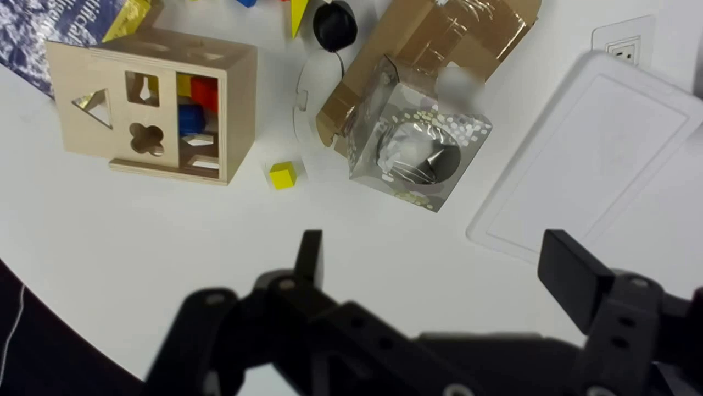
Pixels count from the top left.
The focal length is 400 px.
What depth does the camera see the flat brown box at pixel [417, 40] at?
Answer:
47.5cm
What is the true 3D distance from the flat brown box at pixel [417, 40] to point [579, 67]?
Answer:
23.6cm
I'd like the distance from the camera to point [579, 67].
Answer:
54.0cm
i need the depth for point [362, 156]
Answer:
41.3cm
Give me the range from the camera to point [82, 116].
Answer:
45.4cm
Estimate, in the real 3D scene, the distance from point [362, 156] to point [150, 323].
Answer:
62.6cm
Pick the nearer of point [48, 321] and point [675, 197].
Answer:
point [675, 197]
what depth is point [150, 323] at
Answer:
79.0cm
